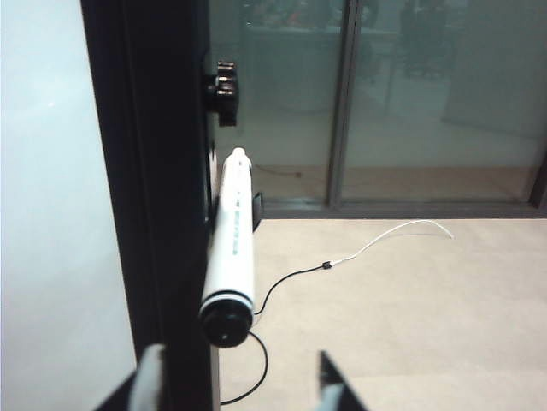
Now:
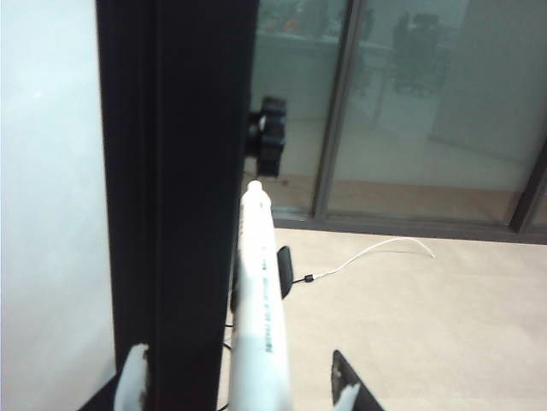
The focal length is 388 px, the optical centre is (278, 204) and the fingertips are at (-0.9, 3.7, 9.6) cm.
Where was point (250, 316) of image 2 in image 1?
[223, 235]
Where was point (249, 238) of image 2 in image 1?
[227, 187]
